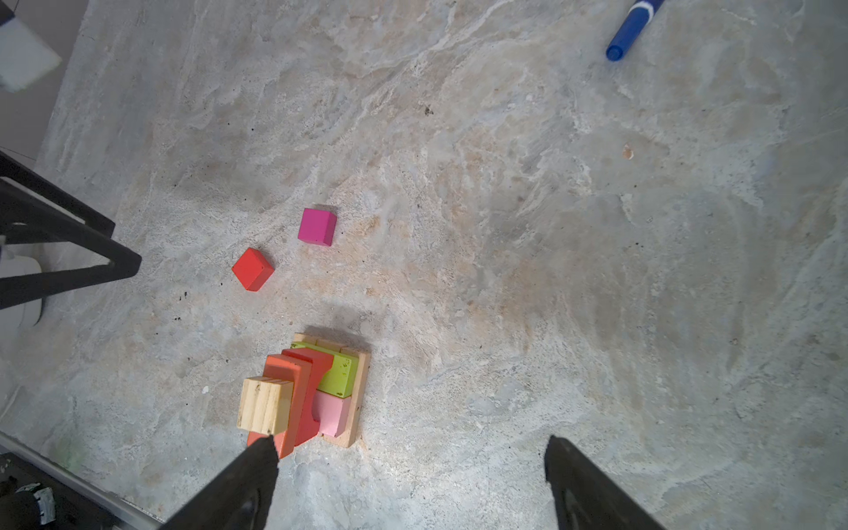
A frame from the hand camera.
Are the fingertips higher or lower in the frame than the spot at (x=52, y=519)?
Higher
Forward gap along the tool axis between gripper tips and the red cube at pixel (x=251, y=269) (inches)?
8.5 in
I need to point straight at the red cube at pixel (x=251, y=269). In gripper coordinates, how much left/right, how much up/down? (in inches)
6.1 in left, then 1.3 in down
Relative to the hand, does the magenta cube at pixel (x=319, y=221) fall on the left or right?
Left
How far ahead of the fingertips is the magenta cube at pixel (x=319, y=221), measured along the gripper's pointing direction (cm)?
22.2 cm
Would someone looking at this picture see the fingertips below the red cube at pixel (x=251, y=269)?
Yes
